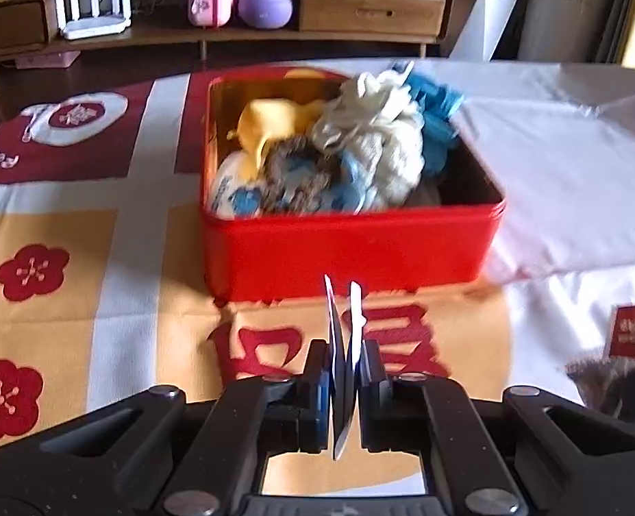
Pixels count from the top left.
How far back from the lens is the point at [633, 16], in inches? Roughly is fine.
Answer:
53
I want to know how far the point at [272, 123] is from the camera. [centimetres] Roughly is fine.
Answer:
34
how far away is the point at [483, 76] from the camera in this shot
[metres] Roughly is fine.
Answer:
0.59
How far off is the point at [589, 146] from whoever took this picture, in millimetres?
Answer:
485
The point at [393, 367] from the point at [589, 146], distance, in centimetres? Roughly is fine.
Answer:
37
